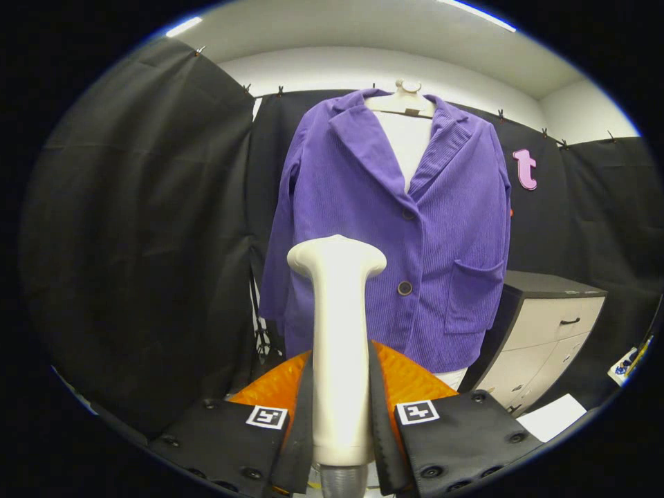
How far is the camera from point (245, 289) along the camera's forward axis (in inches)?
43.26

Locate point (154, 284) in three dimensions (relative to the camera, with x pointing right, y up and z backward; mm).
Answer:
(-642, -136, -618)

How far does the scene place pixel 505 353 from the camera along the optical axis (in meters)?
0.354

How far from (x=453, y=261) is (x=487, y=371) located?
0.347 meters

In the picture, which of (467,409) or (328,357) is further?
(328,357)

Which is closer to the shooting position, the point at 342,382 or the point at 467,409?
the point at 467,409

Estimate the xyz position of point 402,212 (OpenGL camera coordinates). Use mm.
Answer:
(107, 65, -331)

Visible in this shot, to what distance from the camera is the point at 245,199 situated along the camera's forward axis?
1.125m

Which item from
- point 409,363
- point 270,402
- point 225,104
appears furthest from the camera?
point 225,104

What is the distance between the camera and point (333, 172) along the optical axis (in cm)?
35.8

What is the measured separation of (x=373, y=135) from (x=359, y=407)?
416 millimetres

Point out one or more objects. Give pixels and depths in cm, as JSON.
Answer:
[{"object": "garment steamer", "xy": [338, 346], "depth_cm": 11.3}, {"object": "hanging jacket", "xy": [442, 228], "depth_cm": 32.9}]

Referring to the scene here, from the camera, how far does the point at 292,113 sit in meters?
1.075

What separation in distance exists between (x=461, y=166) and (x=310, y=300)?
0.378m

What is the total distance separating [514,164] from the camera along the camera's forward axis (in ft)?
2.853

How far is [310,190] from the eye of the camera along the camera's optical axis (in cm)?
35.9

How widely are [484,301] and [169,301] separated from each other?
3.189 ft

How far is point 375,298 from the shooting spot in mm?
344
